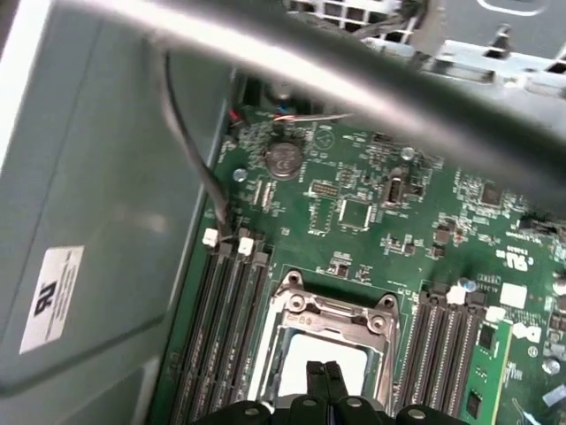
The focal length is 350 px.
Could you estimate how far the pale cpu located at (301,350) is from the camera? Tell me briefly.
The estimated depth of the pale cpu located at (301,350) from the camera is 19.1 cm.
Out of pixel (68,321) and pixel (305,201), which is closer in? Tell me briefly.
Comparing how far pixel (68,321) and pixel (305,201) are from the camera, the nearer is pixel (68,321).
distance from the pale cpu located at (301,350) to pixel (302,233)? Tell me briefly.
Going straight from the pale cpu located at (301,350) to pixel (302,233) covers 6.5 cm.
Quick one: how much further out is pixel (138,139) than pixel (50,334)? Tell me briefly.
From the viewpoint, pixel (138,139) is farther than pixel (50,334) by approximately 2.3 cm.
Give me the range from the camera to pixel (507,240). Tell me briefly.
Seen from the camera, pixel (507,240) lies at a depth of 19.7 cm.
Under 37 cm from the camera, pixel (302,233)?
Yep.
